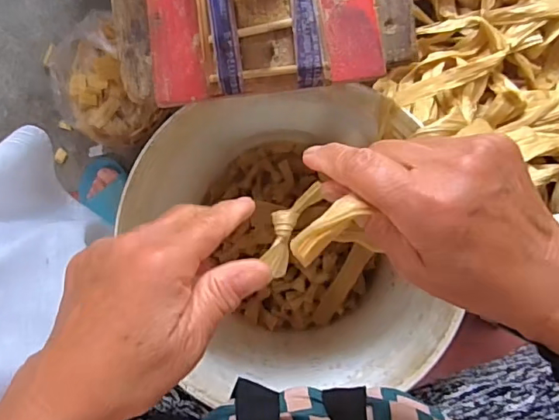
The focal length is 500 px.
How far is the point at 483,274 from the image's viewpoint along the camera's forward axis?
0.776 feet

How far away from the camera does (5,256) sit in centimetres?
38.3

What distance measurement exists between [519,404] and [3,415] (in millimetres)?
373

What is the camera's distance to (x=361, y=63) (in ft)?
1.158

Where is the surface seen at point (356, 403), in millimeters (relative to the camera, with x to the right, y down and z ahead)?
(50, 130, 369)

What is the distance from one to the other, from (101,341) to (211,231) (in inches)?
3.04

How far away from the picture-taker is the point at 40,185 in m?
0.548

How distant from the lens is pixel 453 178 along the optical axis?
0.749 feet

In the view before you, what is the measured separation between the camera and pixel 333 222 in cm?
23.3

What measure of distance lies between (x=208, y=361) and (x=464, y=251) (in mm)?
337

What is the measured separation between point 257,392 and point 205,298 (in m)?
0.169

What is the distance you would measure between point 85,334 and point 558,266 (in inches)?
8.82

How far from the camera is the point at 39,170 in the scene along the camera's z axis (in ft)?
1.775

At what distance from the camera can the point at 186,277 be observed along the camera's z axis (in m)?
0.255

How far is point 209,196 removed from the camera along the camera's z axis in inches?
29.53

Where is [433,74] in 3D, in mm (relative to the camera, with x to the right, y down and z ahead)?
(219, -199, 718)

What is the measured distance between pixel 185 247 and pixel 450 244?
127 mm

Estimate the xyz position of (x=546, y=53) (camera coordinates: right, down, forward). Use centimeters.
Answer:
(40.3, -24.4, 77.3)
